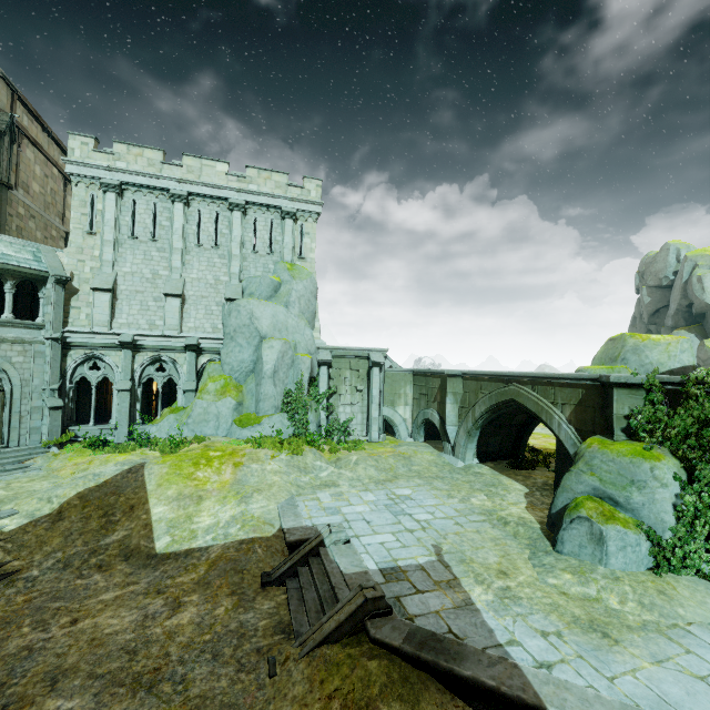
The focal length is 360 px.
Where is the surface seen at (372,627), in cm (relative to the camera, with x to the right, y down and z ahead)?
(33, 524, 683)

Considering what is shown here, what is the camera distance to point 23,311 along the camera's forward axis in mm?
28203

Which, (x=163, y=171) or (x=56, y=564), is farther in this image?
(x=163, y=171)

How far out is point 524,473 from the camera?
17.1 m

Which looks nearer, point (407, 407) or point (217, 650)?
point (217, 650)

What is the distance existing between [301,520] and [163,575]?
398 cm

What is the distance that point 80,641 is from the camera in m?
7.49

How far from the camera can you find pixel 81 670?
6758mm

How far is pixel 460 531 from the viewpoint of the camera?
36.2 feet

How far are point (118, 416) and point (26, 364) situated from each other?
474cm

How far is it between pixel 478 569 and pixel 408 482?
682 cm

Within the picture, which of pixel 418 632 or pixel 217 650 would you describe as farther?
pixel 217 650

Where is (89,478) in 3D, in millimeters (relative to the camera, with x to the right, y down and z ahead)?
(-9847, 4584, 13156)

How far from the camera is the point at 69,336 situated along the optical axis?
60.7 ft

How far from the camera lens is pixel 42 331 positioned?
59.3 ft

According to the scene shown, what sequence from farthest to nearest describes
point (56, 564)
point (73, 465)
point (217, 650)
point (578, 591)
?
point (73, 465), point (56, 564), point (578, 591), point (217, 650)

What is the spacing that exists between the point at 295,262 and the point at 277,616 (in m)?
18.9

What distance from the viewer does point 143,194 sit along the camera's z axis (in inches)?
795

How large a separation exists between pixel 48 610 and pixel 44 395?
13.1 metres

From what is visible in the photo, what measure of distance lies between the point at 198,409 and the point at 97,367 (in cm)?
843

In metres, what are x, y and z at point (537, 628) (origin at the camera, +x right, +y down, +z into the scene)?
(3.58, 5.37, 6.97)

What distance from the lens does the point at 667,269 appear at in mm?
42031

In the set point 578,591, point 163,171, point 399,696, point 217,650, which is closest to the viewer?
point 399,696
